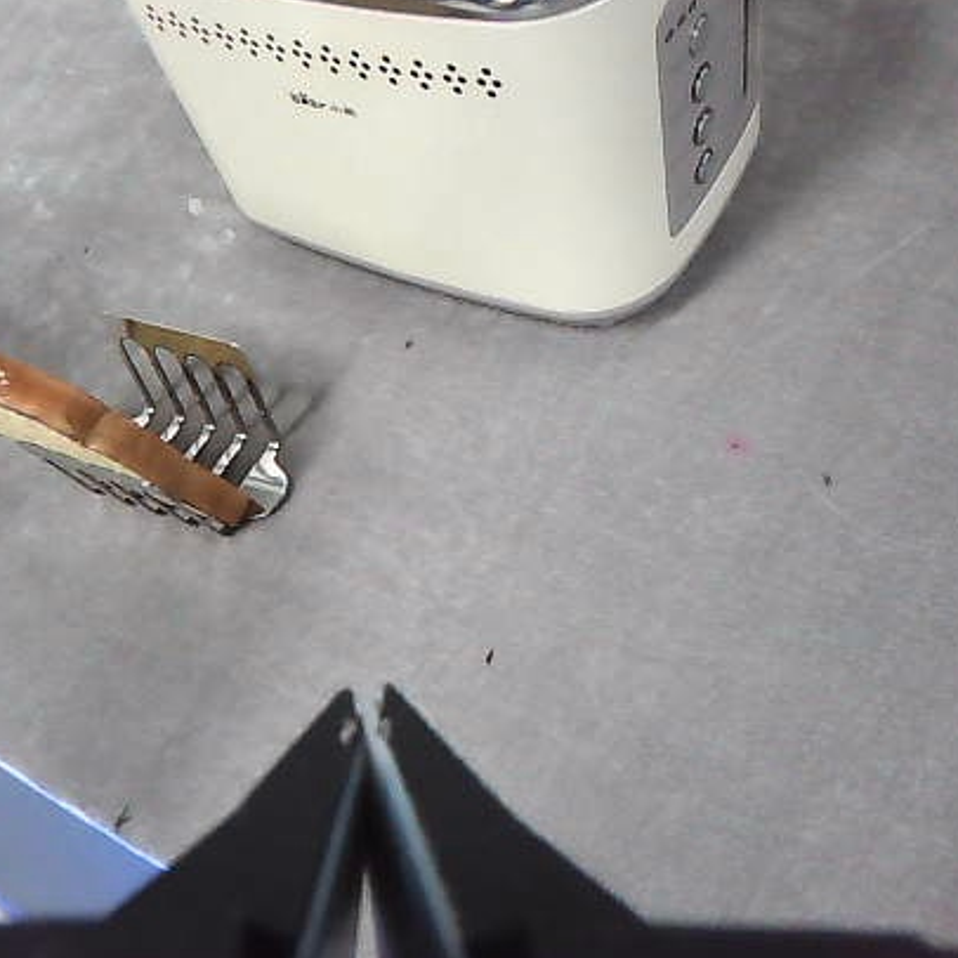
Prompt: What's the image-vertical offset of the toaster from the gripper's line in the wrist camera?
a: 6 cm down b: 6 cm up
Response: b

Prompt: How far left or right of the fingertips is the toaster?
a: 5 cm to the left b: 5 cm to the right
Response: b

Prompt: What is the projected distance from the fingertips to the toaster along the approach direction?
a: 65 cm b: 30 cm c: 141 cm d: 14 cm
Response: b

